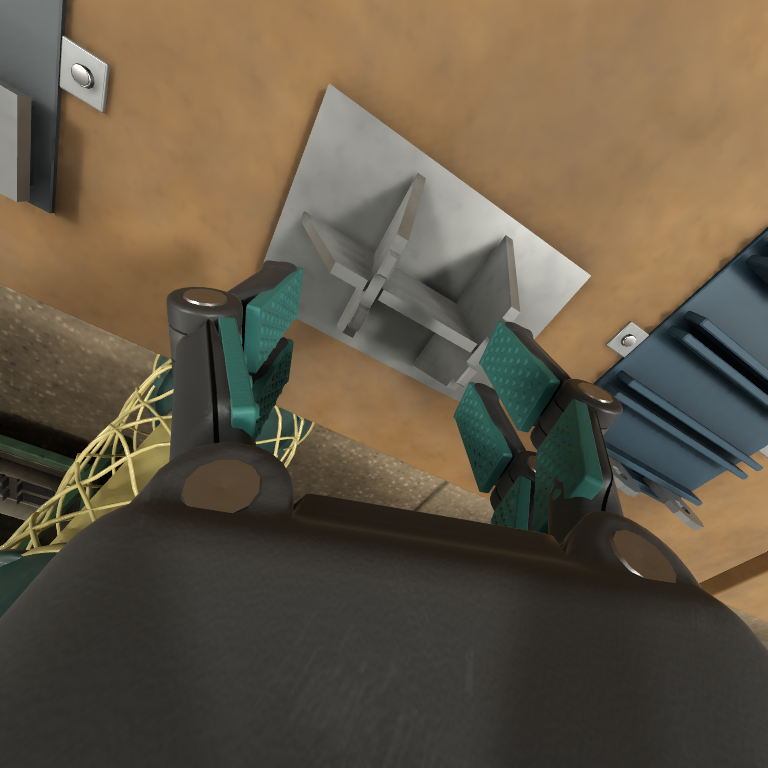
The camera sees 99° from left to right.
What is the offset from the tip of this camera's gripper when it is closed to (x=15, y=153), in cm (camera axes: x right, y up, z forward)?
(-20.5, 12.0, 5.2)

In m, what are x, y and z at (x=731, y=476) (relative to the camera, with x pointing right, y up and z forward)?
(0.369, -0.098, 0.348)

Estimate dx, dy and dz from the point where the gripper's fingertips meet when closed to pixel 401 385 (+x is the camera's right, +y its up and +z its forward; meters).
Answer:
(0.014, -0.009, 0.159)

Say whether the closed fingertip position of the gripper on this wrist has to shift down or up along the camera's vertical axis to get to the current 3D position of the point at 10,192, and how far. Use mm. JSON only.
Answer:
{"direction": "up", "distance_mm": 104}

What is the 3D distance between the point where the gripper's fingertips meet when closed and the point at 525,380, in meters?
0.05

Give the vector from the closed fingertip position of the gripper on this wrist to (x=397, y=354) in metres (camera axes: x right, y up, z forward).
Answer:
(0.009, 0.016, 0.132)

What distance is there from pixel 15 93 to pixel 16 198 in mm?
54

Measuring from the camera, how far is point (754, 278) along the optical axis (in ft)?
0.77

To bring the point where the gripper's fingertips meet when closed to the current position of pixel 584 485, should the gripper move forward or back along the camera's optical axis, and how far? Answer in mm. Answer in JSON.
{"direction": "back", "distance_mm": 69}

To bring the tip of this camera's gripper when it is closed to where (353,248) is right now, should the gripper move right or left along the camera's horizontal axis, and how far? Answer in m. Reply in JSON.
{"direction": "left", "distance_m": 0.020}

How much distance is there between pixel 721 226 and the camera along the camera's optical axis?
0.22m

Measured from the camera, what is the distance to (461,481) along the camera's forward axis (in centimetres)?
35.3

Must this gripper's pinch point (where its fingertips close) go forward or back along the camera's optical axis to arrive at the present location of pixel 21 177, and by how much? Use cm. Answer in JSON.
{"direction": "forward", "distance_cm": 6.1}

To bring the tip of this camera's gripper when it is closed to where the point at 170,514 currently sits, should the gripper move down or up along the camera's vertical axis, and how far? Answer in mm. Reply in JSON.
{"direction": "down", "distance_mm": 20}

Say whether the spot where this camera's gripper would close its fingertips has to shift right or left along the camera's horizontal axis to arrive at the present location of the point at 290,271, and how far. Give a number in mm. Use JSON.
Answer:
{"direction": "left", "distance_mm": 34}

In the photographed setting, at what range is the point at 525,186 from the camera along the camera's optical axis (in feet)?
0.68

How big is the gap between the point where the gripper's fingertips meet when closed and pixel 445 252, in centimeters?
12.8

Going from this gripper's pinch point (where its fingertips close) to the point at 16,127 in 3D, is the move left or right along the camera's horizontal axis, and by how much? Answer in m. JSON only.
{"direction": "left", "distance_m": 0.198}
